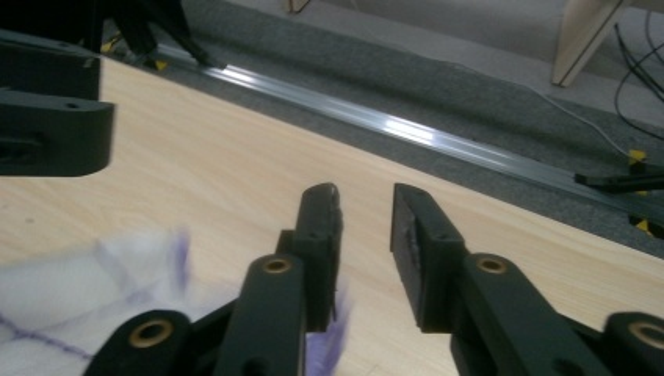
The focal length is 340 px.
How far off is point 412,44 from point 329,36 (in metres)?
0.354

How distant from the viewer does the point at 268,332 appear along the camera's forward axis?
0.053 meters

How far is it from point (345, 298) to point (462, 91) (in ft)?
3.966

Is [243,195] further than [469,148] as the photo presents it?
No

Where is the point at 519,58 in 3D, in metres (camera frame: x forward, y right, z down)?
(1.389, 0.777, -0.537)

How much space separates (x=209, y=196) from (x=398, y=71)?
118.4 cm

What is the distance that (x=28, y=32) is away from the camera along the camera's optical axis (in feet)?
3.260

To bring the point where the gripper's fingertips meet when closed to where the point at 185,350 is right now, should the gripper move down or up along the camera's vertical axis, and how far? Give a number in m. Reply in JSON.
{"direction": "down", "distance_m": 0.018}

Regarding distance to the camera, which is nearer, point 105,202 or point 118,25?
point 105,202

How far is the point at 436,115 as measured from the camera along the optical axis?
122.5cm

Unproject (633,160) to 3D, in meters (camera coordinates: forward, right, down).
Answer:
(1.111, 0.998, -0.094)

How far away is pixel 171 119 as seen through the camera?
1.240ft

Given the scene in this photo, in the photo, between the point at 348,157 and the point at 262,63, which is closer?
the point at 348,157

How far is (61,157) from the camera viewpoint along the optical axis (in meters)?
0.098

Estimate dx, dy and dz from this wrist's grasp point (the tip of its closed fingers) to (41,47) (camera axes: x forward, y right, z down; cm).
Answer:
(0.4, -10.9, -5.7)

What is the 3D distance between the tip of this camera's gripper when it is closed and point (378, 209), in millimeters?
213

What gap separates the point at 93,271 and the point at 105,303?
0.107ft

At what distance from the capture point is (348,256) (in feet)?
0.975

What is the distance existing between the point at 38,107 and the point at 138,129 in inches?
12.30

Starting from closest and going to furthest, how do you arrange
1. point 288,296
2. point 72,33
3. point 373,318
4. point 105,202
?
point 288,296 → point 373,318 → point 105,202 → point 72,33

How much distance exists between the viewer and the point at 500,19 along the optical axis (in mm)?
1537

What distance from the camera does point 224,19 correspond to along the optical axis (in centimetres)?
153.0

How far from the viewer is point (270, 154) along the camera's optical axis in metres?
0.355

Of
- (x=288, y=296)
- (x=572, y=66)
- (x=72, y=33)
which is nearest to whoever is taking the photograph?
(x=288, y=296)

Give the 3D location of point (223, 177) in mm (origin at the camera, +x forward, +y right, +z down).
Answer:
(338, -107, -11)

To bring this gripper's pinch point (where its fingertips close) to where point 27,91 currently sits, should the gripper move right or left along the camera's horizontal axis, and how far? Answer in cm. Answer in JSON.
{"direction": "left", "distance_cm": 11.5}

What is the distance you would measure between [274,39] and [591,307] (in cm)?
145.7
